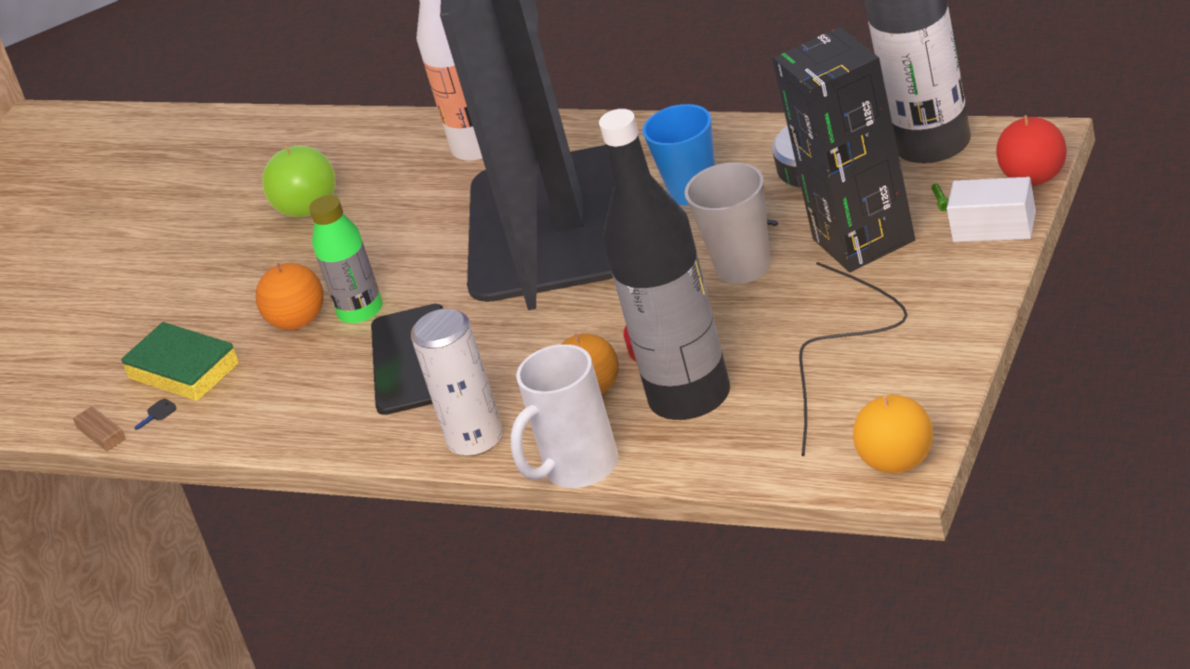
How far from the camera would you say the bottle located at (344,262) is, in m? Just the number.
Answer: 2.87
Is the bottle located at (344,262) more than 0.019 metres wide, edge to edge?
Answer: Yes
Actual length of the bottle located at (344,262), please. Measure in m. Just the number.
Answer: 0.13
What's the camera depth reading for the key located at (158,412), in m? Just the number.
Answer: 2.87
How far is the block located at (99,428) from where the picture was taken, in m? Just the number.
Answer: 2.85
